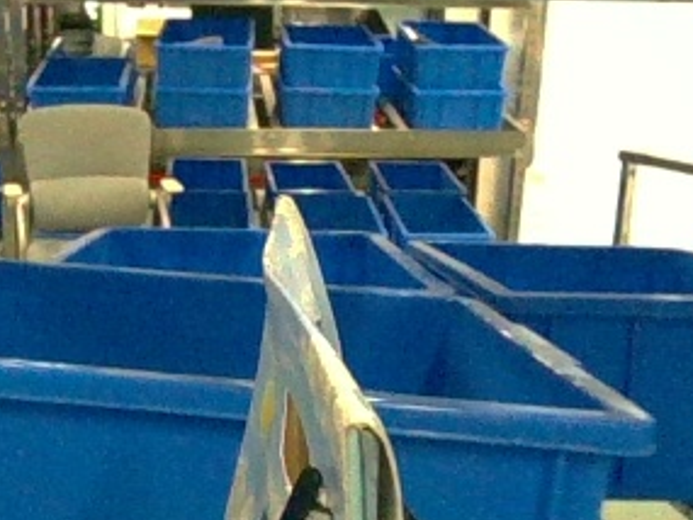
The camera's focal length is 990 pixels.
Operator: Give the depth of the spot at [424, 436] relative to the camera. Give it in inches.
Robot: Depth: 16.4 inches.
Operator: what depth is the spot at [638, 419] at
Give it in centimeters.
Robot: It's 42.5 centimeters away.
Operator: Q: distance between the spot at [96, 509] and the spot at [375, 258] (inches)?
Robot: ~23.4 inches
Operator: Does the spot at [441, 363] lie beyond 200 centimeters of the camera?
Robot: No
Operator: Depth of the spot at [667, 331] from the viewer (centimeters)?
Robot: Maybe 81.5 centimeters.
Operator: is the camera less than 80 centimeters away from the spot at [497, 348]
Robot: Yes
